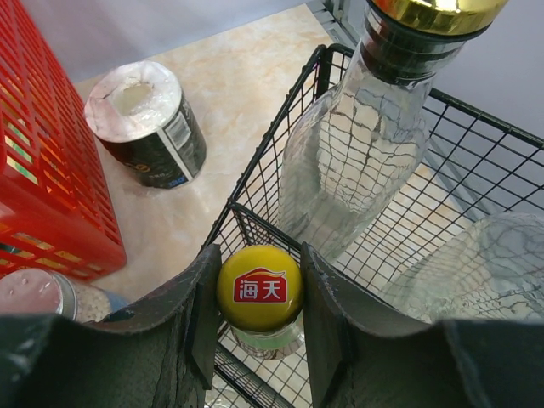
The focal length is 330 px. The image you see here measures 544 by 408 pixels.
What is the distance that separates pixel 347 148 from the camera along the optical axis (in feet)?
0.43

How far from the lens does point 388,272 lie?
0.34 metres

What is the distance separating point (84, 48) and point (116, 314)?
1.676ft

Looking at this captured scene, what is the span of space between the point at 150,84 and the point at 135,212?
0.15 m

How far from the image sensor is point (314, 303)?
0.333 feet

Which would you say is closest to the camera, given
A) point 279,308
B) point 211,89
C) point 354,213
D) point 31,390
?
point 31,390

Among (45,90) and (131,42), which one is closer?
(45,90)

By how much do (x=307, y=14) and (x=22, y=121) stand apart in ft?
1.44

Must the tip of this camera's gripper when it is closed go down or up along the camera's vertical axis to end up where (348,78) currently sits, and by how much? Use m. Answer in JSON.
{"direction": "up", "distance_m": 0.064}

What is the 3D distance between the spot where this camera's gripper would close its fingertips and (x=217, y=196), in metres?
0.25

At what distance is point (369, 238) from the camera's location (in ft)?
1.17

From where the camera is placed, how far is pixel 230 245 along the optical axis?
0.36 meters

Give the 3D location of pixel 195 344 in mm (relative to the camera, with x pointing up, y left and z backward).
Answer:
(-34, 19, -82)

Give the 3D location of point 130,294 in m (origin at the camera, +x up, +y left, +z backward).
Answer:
(-0.093, 0.150, -0.351)

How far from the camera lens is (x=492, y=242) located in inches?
5.03

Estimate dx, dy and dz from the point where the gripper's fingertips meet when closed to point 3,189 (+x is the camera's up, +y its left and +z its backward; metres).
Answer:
(0.029, 0.139, -0.026)

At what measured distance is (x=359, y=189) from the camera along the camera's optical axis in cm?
14.9

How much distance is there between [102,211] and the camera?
1.120 feet

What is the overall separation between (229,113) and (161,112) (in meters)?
0.14

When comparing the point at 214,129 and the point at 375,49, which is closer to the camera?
the point at 375,49

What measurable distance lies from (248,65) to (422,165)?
0.27 m

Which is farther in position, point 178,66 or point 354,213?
point 178,66

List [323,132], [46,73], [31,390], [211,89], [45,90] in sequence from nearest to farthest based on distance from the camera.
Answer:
[31,390] → [323,132] → [45,90] → [46,73] → [211,89]

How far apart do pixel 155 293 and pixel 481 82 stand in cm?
42.5

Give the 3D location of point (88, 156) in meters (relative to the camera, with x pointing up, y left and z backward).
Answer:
(0.055, 0.201, -0.362)

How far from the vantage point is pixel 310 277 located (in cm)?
11.1

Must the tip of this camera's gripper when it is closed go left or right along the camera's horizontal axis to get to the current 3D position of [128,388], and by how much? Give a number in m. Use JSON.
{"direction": "left", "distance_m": 0.019}
